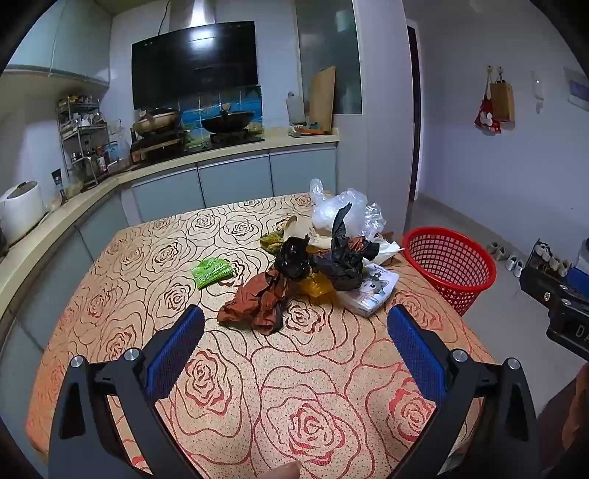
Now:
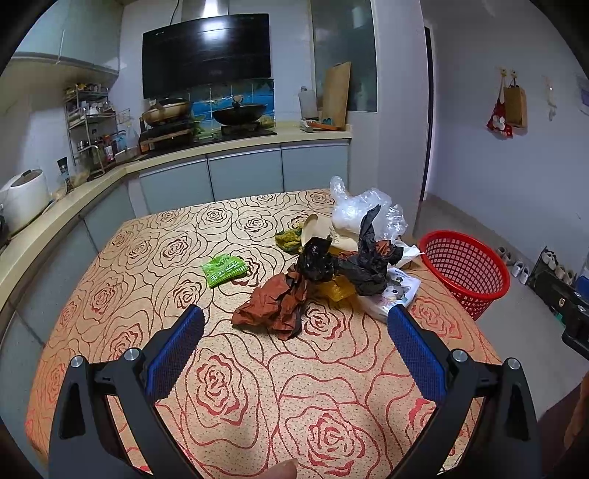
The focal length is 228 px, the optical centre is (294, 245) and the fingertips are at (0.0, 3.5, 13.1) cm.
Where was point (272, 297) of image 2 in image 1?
[252, 294]
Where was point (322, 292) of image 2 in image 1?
[303, 289]
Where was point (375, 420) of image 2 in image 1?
[354, 410]
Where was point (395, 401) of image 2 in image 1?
[374, 392]
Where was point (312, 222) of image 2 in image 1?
[293, 223]
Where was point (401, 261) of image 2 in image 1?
[379, 257]
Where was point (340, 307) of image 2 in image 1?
[321, 303]
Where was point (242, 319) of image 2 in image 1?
[226, 316]
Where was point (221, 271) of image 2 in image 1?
[208, 273]
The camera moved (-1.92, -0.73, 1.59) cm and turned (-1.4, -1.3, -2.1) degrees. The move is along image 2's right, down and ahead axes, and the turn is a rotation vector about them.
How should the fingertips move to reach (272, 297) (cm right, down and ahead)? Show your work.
In image 1: (252, 294)
Lens distortion: small
Corrected for the turn = (252, 294) rotated by (1.4, 1.3, 2.1) degrees = (256, 287)
Disparity in x = 256 − 272 = -16 px
Pixels from centre = 256 − 294 = -38 px
Depth = (focal length × move right − pixels from centre × move ahead) / disparity = (228 × (-1.92) − (-38) × 1.59) / (-16) = (-437.76 − (-60.42)) / (-16) = -377.34 / (-16) = 23.6 cm
Right of the camera = (x − centre x) × depth / focal length = (272 − 294) × 23.6 / 228 = -2.3 cm
Down from the camera = (y − centre y) × depth / focal length = (297 − 245) × 23.6 / 228 = 5.4 cm
Offset = (right, down, depth) − fingertips = (-2.3, 5.4, 23.6) − (0.0, 3.5, 13.1) = (-2.3, 1.9, 10.5) cm
Between the fingers? no
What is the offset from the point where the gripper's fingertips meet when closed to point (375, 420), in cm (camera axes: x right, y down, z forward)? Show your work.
In image 1: (354, 410)
Lens distortion: too large to triangulate
Estimated depth ≈ 14.9 cm
Right of the camera ≈ 7.3 cm
Down from the camera ≈ 15.7 cm
Offset = (right, down, depth) − fingertips = (7.3, 15.7, 14.9) − (0.0, 3.5, 13.1) = (7.3, 12.2, 1.8) cm
Between the fingers? no
